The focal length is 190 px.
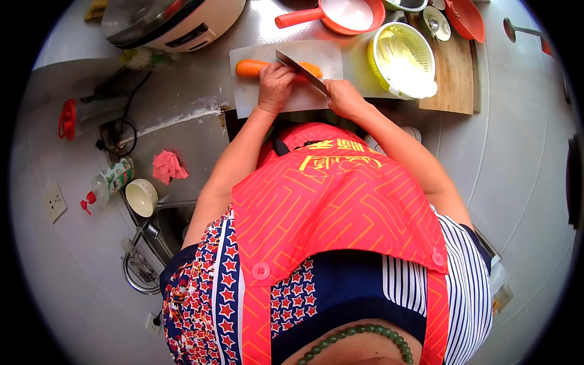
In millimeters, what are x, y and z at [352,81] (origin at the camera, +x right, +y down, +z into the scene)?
(157, -283, 457)

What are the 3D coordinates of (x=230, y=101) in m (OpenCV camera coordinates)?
(-0.181, -0.220, 0.454)

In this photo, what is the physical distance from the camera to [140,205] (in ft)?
1.679

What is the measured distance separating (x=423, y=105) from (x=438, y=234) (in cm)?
51.1

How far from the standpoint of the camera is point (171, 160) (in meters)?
0.475

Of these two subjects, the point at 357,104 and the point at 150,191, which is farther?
the point at 150,191

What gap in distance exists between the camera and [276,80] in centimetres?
35.2

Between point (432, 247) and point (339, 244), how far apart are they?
11.5 cm

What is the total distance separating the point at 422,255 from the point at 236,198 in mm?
200

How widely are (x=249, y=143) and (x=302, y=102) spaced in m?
0.201

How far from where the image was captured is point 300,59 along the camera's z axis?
1.352ft

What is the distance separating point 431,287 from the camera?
0.118 meters

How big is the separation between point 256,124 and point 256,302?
13.30 inches

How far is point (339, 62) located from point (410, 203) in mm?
422

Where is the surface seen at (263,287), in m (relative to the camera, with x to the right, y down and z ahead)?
(-0.028, 0.089, 0.138)

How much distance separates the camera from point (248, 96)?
44.4 centimetres

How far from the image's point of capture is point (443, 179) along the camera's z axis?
25.6 cm

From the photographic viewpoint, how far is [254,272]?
14.7 cm

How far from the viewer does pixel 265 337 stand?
0.362 feet
